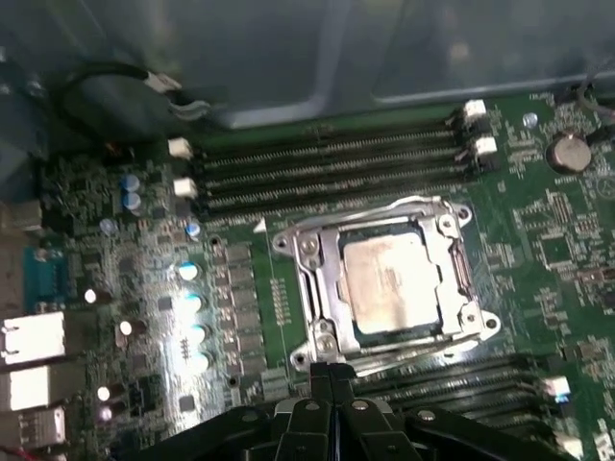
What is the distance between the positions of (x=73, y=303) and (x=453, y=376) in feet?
0.59

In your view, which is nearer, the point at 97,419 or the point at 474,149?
the point at 97,419

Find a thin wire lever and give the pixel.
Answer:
(384, 206)

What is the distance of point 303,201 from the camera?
0.19 m

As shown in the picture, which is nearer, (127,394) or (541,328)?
(127,394)

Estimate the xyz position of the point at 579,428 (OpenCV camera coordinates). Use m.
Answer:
(0.130, 0.092, 0.178)

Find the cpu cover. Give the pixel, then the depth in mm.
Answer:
[322, 288], 179 mm

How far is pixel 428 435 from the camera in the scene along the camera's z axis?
10.4 centimetres

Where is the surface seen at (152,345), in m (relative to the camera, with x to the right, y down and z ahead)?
(-0.070, 0.051, 0.175)

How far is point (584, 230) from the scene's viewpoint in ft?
0.65

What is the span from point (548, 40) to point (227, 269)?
182 mm

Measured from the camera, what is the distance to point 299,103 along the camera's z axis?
7.60 inches

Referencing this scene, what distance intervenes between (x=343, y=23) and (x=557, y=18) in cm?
9.4

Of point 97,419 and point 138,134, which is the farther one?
point 138,134

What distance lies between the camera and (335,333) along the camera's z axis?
0.576 feet

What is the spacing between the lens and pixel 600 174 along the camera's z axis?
20.6 centimetres

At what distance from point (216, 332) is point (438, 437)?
0.11 metres

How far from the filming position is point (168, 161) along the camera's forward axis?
0.635ft

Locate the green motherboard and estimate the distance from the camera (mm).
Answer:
[240,317], 173 mm

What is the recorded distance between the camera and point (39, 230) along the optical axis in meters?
0.16
